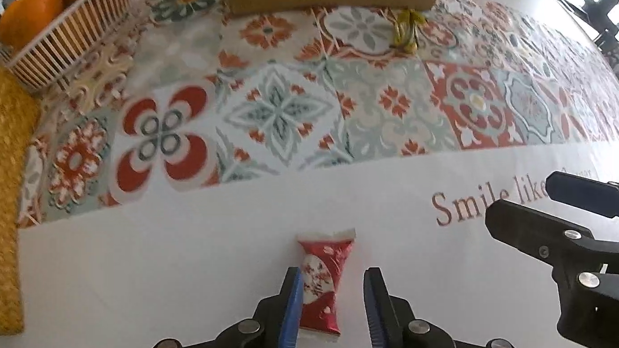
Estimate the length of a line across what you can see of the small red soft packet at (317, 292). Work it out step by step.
Real size ≈ 5.5 cm
Endpoints: (312, 331), (326, 236)
Size in the image = sqrt((326 - 312)^2 + (331 - 236)^2) = 96 px
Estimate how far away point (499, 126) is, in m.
0.225
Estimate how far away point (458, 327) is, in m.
0.166
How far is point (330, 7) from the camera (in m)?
0.235
